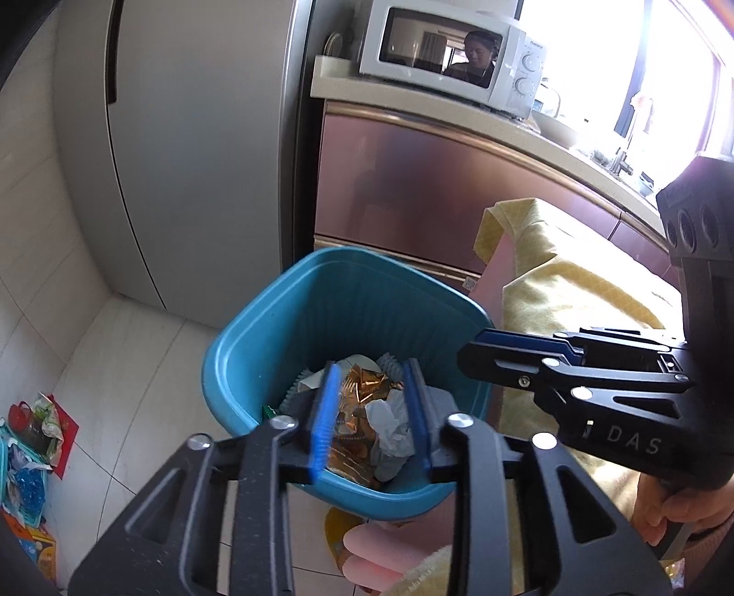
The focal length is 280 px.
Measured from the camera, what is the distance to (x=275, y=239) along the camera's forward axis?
59.1cm

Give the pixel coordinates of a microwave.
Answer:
(449, 54)

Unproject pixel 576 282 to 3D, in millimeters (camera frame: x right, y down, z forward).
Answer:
(198, -14, 218)

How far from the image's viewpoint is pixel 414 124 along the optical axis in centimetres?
45.6

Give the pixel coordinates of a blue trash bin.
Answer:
[257,348]

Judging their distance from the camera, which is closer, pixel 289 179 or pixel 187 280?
pixel 289 179

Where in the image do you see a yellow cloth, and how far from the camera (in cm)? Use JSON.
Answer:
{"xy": [559, 284], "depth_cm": 20.9}

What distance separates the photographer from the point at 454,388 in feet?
0.807

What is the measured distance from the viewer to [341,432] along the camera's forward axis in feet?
0.787

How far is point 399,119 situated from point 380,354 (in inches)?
16.62

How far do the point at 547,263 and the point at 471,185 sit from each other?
1.188ft

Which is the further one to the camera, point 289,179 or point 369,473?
point 289,179

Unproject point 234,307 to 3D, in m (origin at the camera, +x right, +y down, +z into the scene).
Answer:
(-0.416, 0.032, 0.797)

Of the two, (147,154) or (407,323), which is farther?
(147,154)

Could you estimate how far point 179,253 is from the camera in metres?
0.669

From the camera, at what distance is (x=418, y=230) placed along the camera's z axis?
624mm

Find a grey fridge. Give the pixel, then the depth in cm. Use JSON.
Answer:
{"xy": [193, 161], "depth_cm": 46.5}

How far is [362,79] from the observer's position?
1.570ft

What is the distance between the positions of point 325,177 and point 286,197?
0.095 m

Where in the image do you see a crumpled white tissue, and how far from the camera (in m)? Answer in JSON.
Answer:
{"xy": [391, 416], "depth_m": 0.232}

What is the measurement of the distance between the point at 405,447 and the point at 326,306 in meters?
0.171

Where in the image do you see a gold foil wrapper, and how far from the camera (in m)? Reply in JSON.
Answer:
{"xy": [362, 389], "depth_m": 0.247}

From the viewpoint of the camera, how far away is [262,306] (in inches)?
8.54
